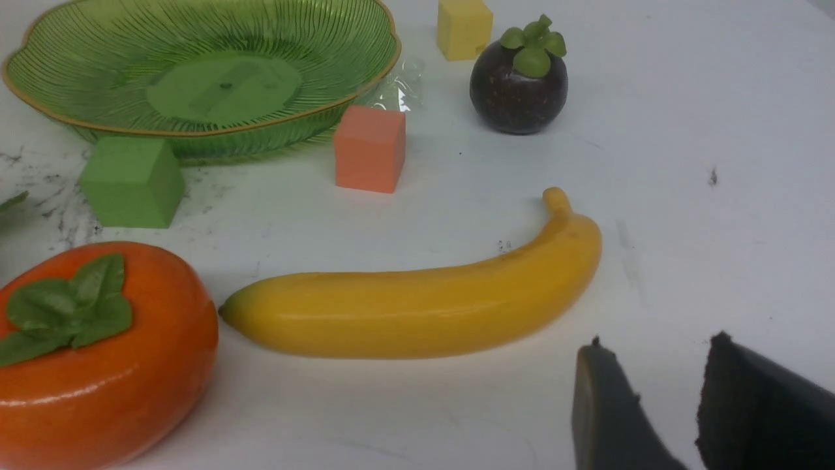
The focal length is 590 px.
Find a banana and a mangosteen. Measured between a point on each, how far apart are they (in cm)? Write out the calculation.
Banana: pixel (439, 312), depth ≈ 25.4 cm
Mangosteen: pixel (520, 76), depth ≈ 37.1 cm
Gap across the image ≈ 14.5 cm
Depth gap = 37.1 − 25.4 = 11.7 cm
Total distance = √(gap across the image² + depth gap²) = √(14.5² + 11.7²) = 18.6 cm
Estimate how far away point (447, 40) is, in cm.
47.3
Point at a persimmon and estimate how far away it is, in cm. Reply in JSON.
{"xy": [108, 348], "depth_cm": 19.9}
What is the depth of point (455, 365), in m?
0.27
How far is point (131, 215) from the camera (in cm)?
32.1
